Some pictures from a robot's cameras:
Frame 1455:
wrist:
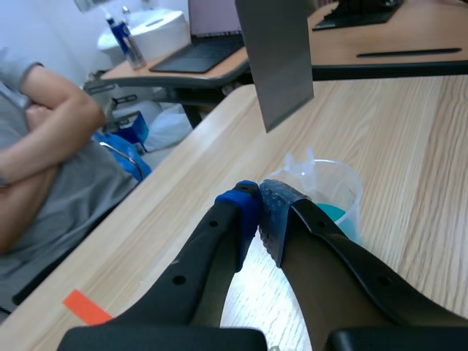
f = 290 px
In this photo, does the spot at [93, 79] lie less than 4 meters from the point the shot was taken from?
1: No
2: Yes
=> 2: Yes
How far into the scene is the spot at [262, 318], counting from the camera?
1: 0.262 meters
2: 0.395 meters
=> 1: 0.262 meters
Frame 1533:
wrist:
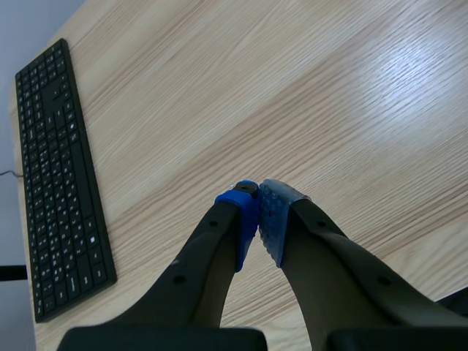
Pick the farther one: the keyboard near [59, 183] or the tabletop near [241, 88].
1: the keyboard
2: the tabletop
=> 1: the keyboard
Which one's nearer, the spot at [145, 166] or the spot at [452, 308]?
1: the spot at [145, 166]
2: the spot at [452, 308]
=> 2: the spot at [452, 308]
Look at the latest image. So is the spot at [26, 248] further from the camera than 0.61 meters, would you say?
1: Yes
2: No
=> 2: No
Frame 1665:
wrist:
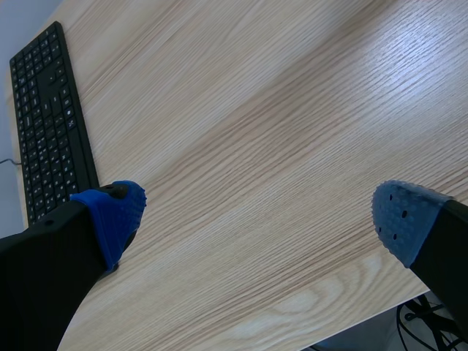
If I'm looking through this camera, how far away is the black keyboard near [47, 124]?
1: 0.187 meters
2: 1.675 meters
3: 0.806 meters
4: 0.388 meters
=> 4: 0.388 meters
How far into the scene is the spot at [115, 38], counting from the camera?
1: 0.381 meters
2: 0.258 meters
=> 1: 0.381 meters
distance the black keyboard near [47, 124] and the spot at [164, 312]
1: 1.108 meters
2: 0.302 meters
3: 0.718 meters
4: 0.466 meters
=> 2: 0.302 meters
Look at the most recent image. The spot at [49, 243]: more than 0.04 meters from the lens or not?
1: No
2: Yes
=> 2: Yes
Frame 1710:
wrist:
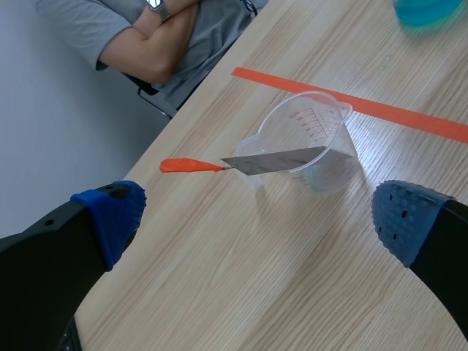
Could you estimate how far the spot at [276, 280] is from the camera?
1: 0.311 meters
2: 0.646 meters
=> 1: 0.311 meters
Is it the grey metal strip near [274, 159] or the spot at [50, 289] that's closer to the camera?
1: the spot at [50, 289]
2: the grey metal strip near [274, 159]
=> 1: the spot at [50, 289]
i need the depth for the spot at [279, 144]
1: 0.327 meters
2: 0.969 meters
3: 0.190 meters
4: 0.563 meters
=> 1: 0.327 meters
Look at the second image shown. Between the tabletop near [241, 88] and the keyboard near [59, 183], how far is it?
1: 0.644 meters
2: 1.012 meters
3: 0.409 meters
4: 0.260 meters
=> 4: 0.260 meters
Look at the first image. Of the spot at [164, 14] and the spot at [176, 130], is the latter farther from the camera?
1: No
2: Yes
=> 2: Yes
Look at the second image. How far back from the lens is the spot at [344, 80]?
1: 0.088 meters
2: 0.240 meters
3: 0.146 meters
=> 2: 0.240 meters
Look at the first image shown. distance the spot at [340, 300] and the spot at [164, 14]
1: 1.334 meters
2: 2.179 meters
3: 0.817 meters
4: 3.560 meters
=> 1: 1.334 meters
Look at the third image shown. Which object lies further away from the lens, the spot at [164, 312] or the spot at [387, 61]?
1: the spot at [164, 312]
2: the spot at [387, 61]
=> 1: the spot at [164, 312]
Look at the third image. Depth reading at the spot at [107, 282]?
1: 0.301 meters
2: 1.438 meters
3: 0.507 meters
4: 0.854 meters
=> 1: 0.301 meters
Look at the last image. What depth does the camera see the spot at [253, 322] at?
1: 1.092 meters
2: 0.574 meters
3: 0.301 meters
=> 3: 0.301 meters
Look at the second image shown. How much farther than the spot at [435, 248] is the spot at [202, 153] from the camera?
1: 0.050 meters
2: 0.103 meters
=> 2: 0.103 meters
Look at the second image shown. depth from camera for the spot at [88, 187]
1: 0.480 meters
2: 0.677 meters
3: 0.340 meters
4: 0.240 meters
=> 3: 0.340 meters
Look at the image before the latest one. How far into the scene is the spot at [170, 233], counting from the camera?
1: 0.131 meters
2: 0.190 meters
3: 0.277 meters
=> 3: 0.277 meters
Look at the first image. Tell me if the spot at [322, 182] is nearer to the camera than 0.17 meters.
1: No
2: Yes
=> 1: No
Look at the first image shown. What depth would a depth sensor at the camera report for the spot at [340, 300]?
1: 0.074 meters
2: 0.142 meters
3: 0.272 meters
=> 1: 0.074 meters
